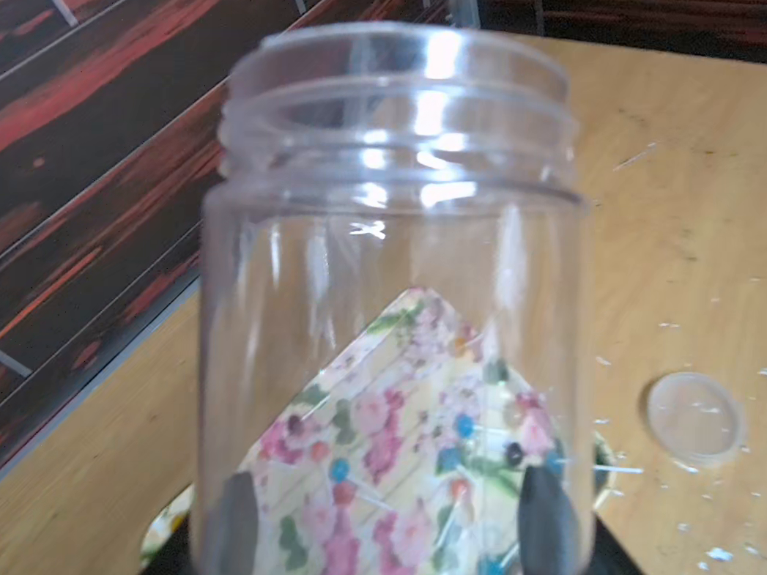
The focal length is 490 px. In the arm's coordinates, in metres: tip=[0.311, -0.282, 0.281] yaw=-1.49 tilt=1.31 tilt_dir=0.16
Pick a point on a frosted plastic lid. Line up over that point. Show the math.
Frosted plastic lid: pixel (691, 409)
Spot straight below the gripper: (379, 494)
Offset right in the image ≈ 0.144 m
Offset up in the image ≈ 0.129 m
Image right, in the arm's axes = (cos(yaw), sin(yaw)) = (cos(-1.49), sin(-1.49)) = (0.081, -0.997)
Image up, in the arm's axes = (-sin(yaw), cos(yaw)) = (0.997, 0.081)
Move = offset right × image right + offset up × image up = 0.144 × (0.081, -0.997) + 0.129 × (0.997, 0.081) = (0.140, -0.133) m
Target = tip + move = (0.311, -0.282) + (0.140, -0.133) = (0.451, -0.415) m
Distance to move = √(0.140² + (-0.133)²) = 0.193 m
Lined up already (within 0.02 m)? 0.193 ≥ 0.02, so no
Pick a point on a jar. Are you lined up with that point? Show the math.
Jar: pixel (387, 263)
Spot straight below the gripper: (379, 494)
Offset right in the image ≈ 0.016 m
Offset up in the image ≈ 0.005 m
Image right, in the arm's axes = (cos(yaw), sin(yaw)) = (cos(-1.49), sin(-1.49)) = (0.081, -0.997)
Image up, in the arm's axes = (-sin(yaw), cos(yaw)) = (0.997, 0.081)
Move = offset right × image right + offset up × image up = 0.016 × (0.081, -0.997) + 0.005 × (0.997, 0.081) = (0.006, -0.016) m
Target = tip + move = (0.311, -0.282) + (0.006, -0.016) = (0.317, -0.298) m
Distance to move = √(0.006² + (-0.016)²) = 0.017 m
Lined up (within 0.02 m)? 0.017 < 0.02, so yes
